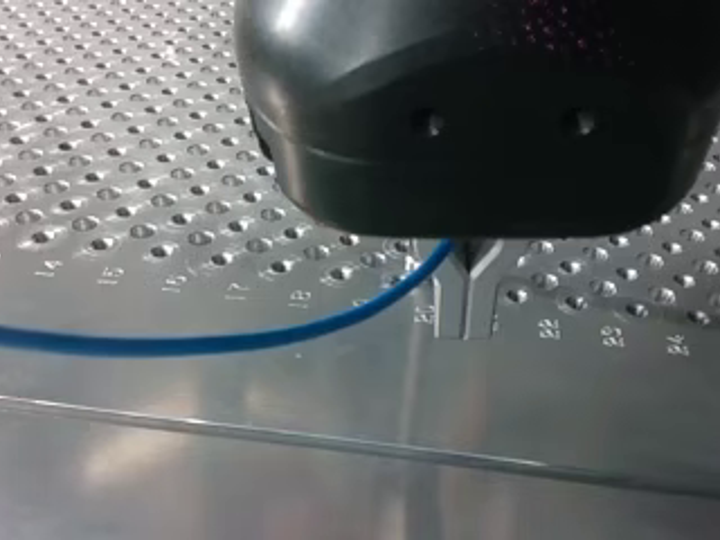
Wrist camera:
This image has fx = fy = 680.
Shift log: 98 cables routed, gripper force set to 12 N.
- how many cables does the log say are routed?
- 98 cables
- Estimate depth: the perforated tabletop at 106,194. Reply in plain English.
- The depth of the perforated tabletop at 106,194 is 265 mm.
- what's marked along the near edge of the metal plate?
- There's a row of numbers marked along it.
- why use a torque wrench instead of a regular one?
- It lets you tighten a fastener to a set torque so you don't over- or under-tighten it.
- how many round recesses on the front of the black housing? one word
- Two
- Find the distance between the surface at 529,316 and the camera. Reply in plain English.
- The surface at 529,316 has a depth from the camera of 217 mm.
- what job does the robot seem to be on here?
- Handling or routing a blue cable
